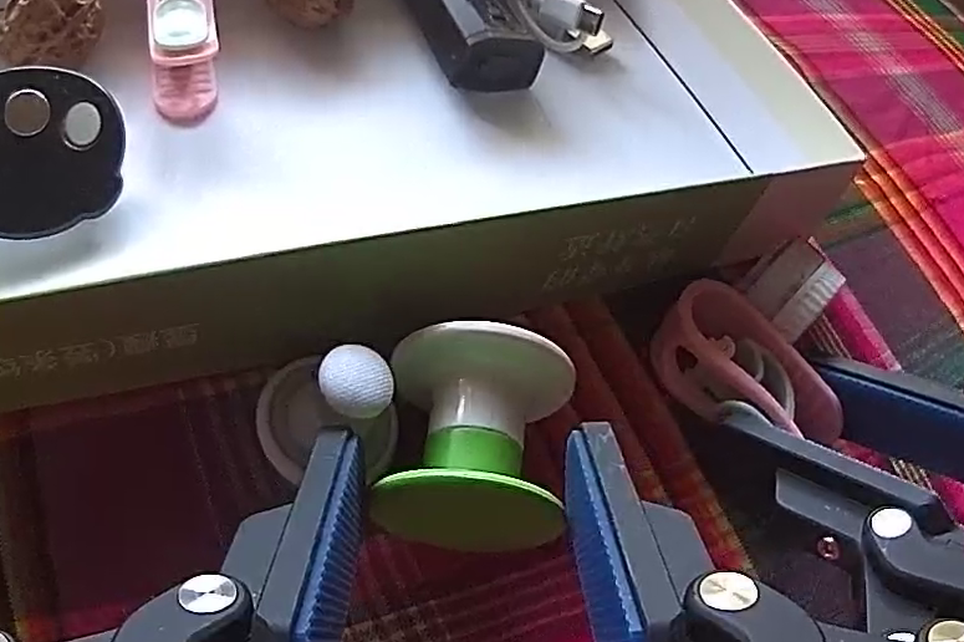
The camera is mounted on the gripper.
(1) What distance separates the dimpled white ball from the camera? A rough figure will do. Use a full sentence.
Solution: Measured from the camera, the dimpled white ball is 5 inches away.
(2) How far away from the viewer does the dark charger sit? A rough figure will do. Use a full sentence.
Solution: Looking through the camera, the dark charger is about 8 inches away.
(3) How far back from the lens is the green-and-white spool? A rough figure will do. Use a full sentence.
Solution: The camera is separated from the green-and-white spool by 5 inches.
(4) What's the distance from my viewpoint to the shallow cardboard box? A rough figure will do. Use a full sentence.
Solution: From the viewpoint of this photo, the shallow cardboard box is 5 inches away.
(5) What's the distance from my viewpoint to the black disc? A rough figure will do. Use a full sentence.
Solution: The camera depth at the black disc is 6 inches.
